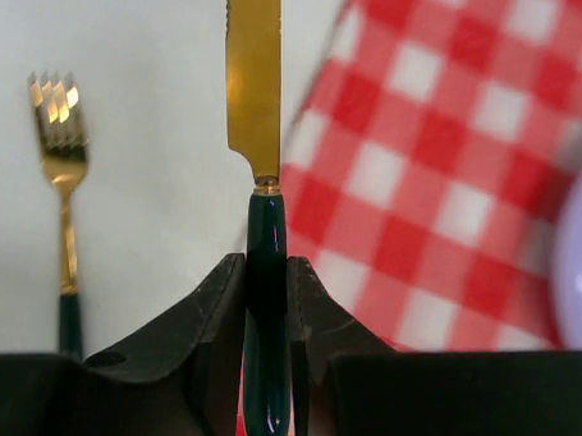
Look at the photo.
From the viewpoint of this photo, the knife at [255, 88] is 5.6 in away.
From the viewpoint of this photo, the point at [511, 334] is 11.5 in away.
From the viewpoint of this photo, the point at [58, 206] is 10.3 in away.
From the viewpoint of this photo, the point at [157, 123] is 10.7 in away.
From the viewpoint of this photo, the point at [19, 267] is 10.1 in away.
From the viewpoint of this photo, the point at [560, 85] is 12.1 in away.
